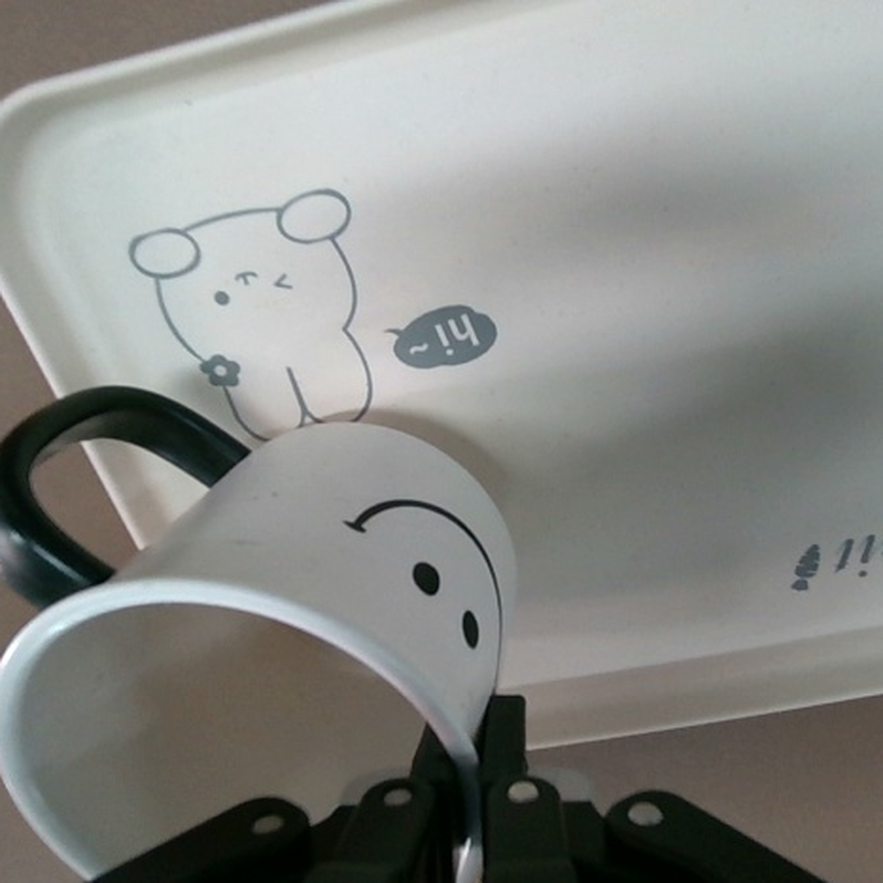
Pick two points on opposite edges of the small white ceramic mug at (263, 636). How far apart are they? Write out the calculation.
True size ≈ 8.6 cm
Opposite edges: (23, 629), (499, 644)
Apparent size = sqrt((499 - 23)^2 + (644 - 629)^2) = 476 px
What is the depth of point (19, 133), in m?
0.174
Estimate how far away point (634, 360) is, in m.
0.201
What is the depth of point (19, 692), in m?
0.130
